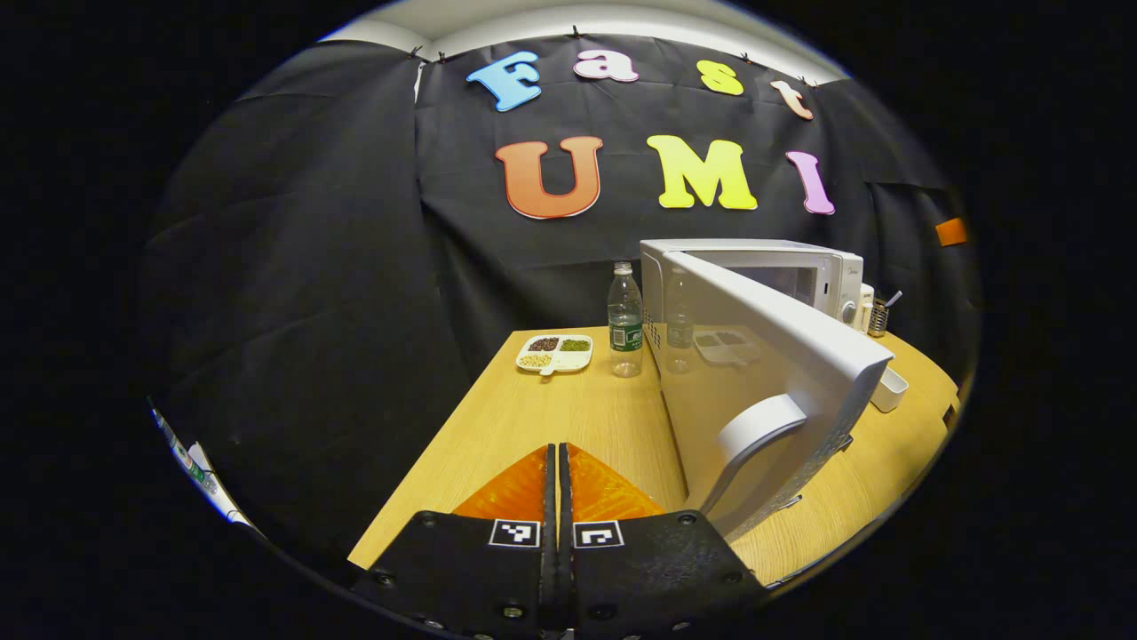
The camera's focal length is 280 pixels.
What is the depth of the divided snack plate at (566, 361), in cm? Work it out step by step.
Physical span ≈ 15.6 cm
Edges: (518, 355), (591, 355)
Span in the image = 591 - 518 = 73 px
Depth = focal length * physical span / span in the image = 280 * 15.6 / 73 = 59.8 cm
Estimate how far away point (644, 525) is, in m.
0.063
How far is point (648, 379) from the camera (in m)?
0.488
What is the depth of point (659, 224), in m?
0.751
